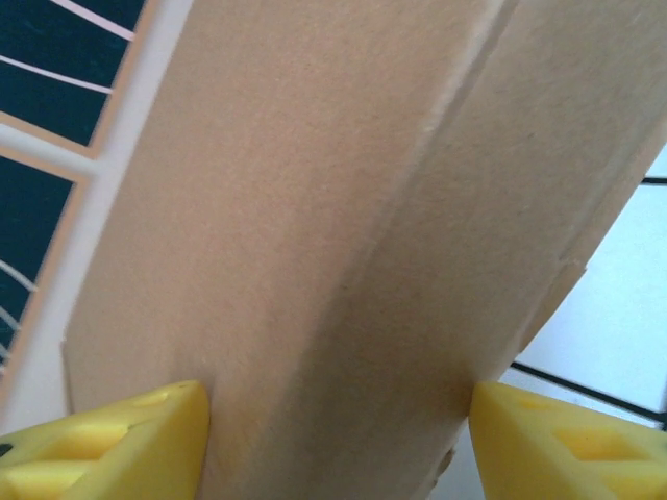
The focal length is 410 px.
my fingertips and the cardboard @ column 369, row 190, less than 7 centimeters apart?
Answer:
Yes.
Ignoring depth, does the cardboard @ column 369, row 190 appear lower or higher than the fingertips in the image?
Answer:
Higher.
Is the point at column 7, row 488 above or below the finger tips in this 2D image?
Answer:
Below.
